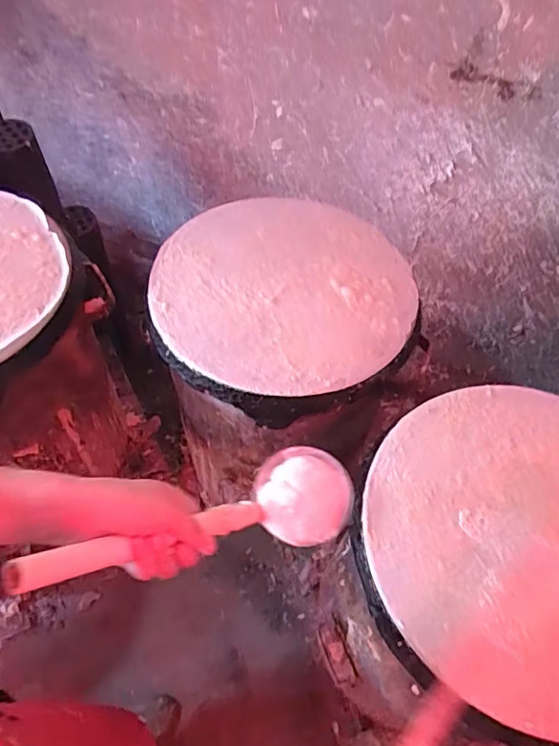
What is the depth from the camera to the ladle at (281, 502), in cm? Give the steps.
Edges: (2, 570), (354, 491)
Real size across the line of sight: about 29.8 cm
Size in the image = sqrt((354 - 2)^2 + (570 - 491)^2) = 361 px
Focal length: about 530 px
Distance = focal length * real size / size in the image = 530 * 29.8 / 361 = 43.8 cm
